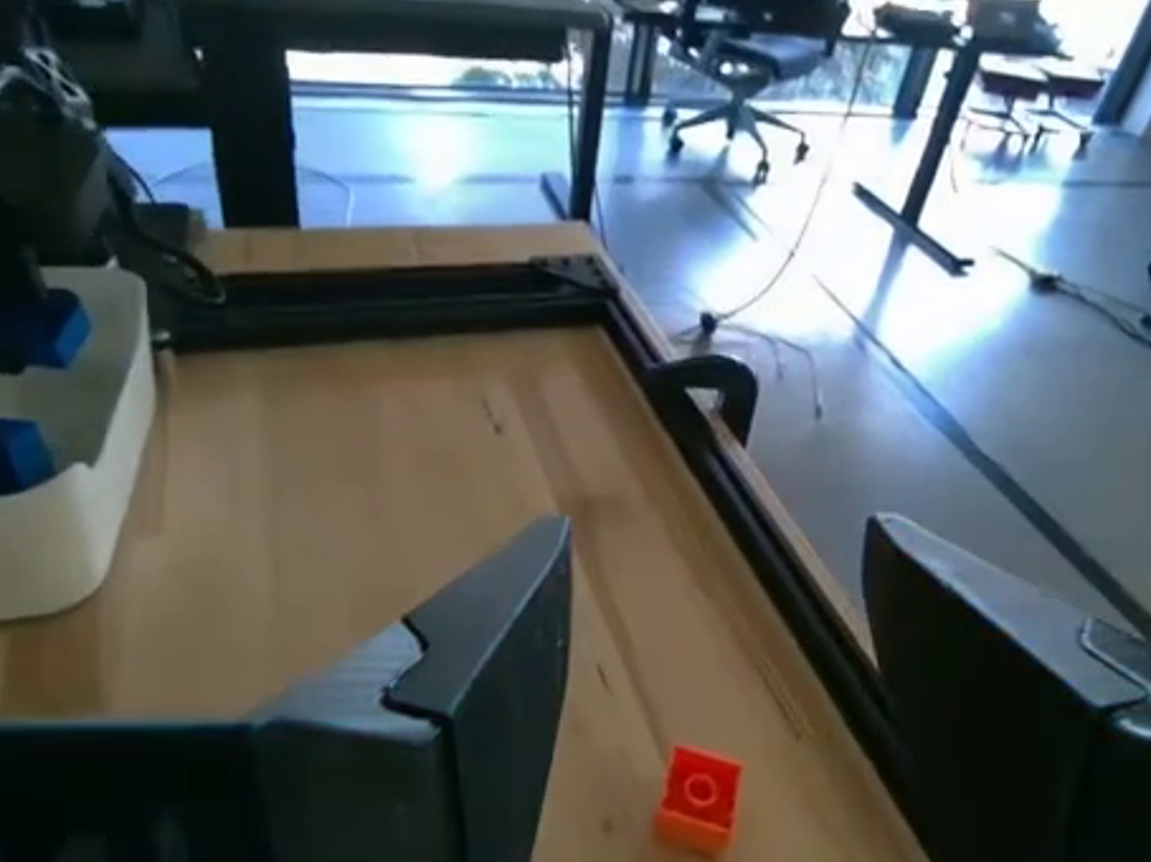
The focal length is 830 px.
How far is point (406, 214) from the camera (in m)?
2.809
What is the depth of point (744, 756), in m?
0.385
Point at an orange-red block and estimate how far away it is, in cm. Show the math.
Location: (703, 774)
Opposite edges: (665, 791), (733, 810)
Size in the image = sqrt((733 - 665)^2 + (810 - 791)^2) = 71 px
Actual size ≈ 2.9 cm
Distance = focal length * actual size / size in the image = 830 * 2.9 / 71 = 33.9 cm
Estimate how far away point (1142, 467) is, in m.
2.304
